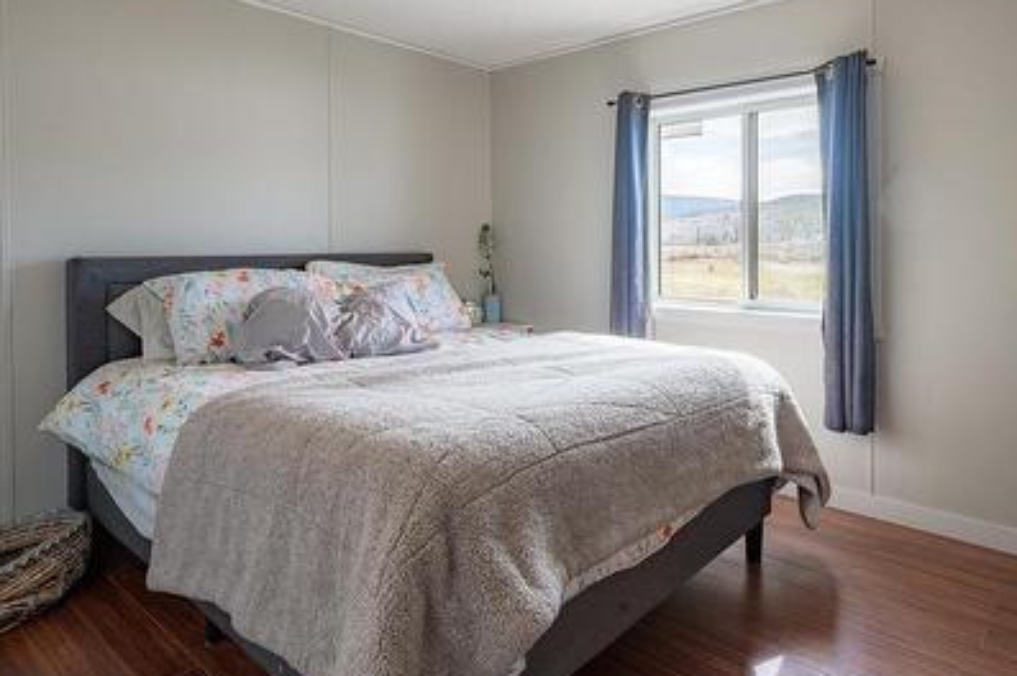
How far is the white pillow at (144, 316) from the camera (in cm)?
252.8
